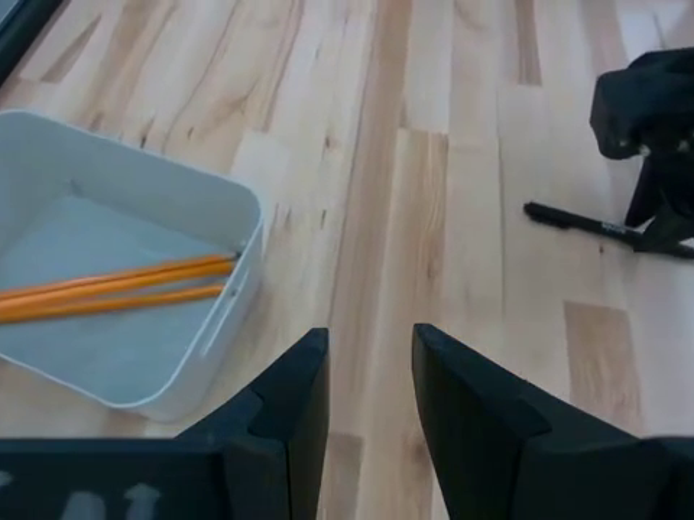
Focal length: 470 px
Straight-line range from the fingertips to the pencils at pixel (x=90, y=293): 234 millimetres.
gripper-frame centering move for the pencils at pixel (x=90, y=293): Left by 155 millimetres / down by 59 millimetres.
